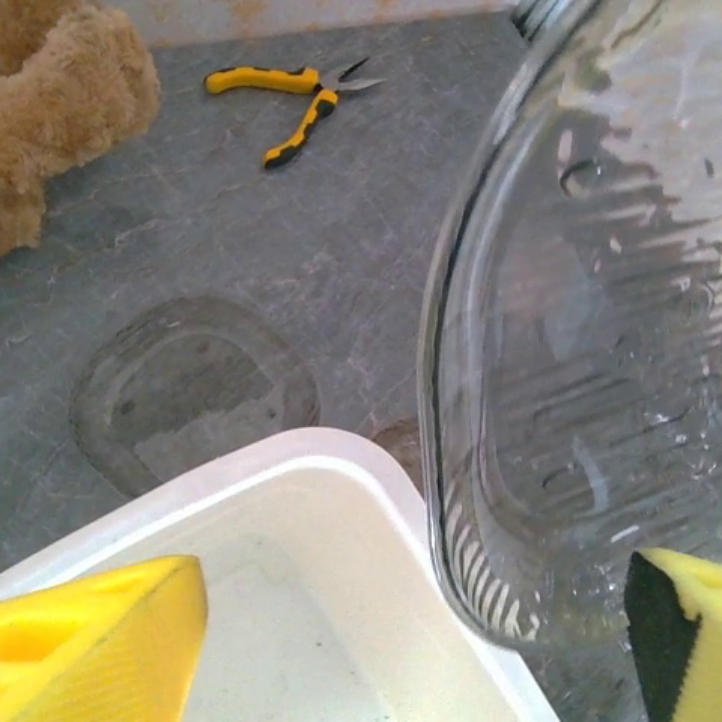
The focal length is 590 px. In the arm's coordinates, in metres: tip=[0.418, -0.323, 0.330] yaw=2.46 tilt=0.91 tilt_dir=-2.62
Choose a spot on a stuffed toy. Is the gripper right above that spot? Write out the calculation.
Stuffed toy: pixel (41, 81)
Spot straight below the gripper: (208, 593)
Gap right in the picture ≈ -0.123 m
Gap up in the picture ≈ 0.249 m
Picture right, in the arm's axes = (cos(yaw), sin(yaw)) = (cos(2.46), sin(2.46)) = (-0.777, 0.630)
Picture up, in the arm's axes = (-sin(yaw), cos(yaw)) = (-0.630, -0.777)
Move = gap right * picture right + gap up * picture up = -0.123 * (-0.777, 0.630) + 0.249 * (-0.630, -0.777) = (-0.061, -0.271) m
New position = tip + move = (0.418, -0.323) + (-0.061, -0.271) = (0.357, -0.594) m
Length of the move = sqrt((-0.061)^2 + (-0.271)^2) = 0.278 m
Lined up (within 0.02 m)? 0.278 >= 0.02, so no
